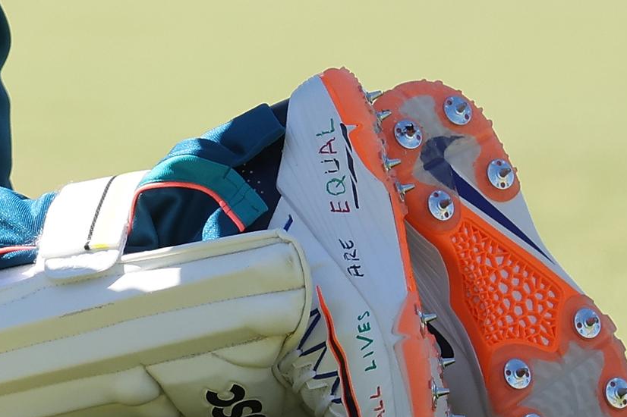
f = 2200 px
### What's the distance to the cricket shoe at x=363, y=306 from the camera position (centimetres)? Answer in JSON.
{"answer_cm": 135.7}

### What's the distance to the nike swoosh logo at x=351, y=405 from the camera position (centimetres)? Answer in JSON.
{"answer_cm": 135.2}

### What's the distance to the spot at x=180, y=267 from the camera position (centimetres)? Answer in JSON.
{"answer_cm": 133.7}

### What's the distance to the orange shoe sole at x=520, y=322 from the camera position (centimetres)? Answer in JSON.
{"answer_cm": 146.0}

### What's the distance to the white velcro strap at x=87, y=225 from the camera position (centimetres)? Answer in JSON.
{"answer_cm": 135.3}

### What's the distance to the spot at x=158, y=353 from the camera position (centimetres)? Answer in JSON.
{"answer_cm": 134.3}

